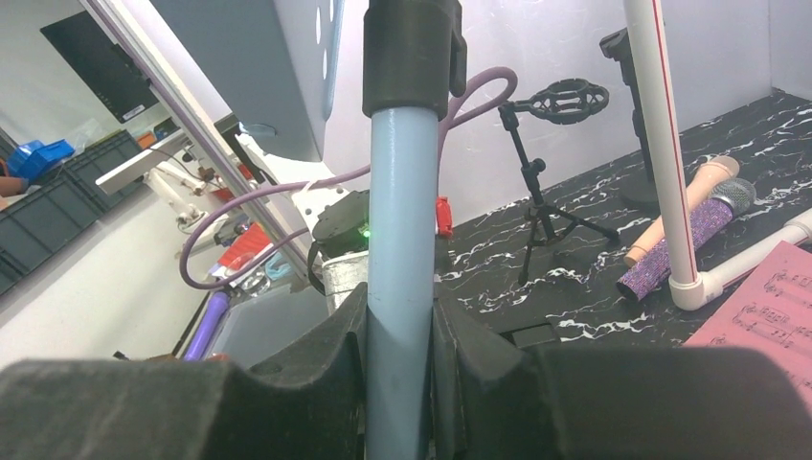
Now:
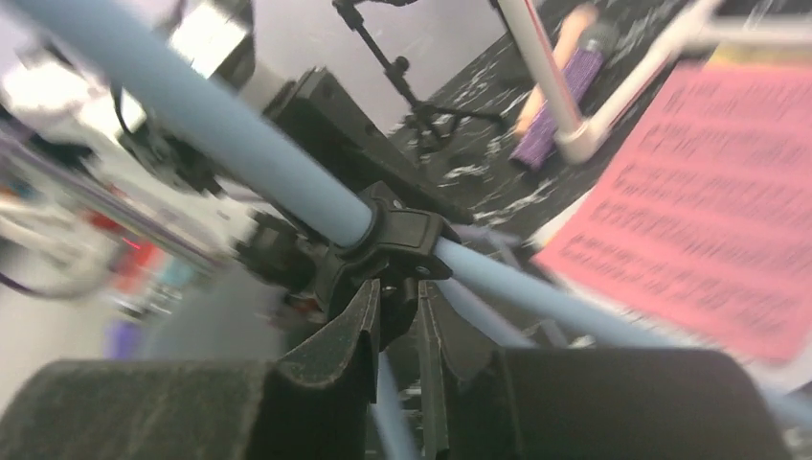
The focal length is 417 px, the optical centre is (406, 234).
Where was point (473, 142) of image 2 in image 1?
[581, 248]
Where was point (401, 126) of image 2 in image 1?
[514, 205]
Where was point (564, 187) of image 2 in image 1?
[660, 327]
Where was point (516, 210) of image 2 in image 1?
[607, 331]
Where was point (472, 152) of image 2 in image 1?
[577, 257]
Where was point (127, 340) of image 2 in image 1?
[217, 309]
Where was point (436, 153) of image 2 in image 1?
[543, 247]
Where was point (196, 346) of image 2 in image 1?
[275, 338]
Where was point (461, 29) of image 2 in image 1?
[596, 133]
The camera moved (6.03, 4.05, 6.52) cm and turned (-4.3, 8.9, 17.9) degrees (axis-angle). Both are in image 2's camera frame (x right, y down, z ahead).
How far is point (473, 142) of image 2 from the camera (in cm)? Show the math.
In image 1: (581, 248)
Lens distortion: small
Without the rotation = (581, 248) rotated by (4.3, -8.9, -17.9) degrees = (502, 175)
Parallax in y = 175 − 142 = 33 px
Pixels from centre = 175 − 234 = -59 px
Depth = (focal length × move down − pixels from centre × move ahead) ÷ parallax = (417 × 4.05 − (-59) × 6.52) ÷ 33 = (1688.85 − (-384.68)) ÷ 33 = 2073.53 ÷ 33 = 62.8 cm
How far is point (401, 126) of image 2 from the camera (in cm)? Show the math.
In image 1: (514, 205)
Lens distortion: small
Without the rotation = (514, 205) rotated by (4.3, -8.9, -17.9) degrees = (430, 153)
Parallax in x = 430 − 401 = 29 px
Pixels from centre = 430 − 406 = 24 px
Depth = (focal length × move right − pixels from centre × move ahead) ÷ parallax = (417 × 6.03 − 24 × 6.52) ÷ 29 = (2514.51 − 156.48) ÷ 29 = 2358.03 ÷ 29 = 81.3 cm
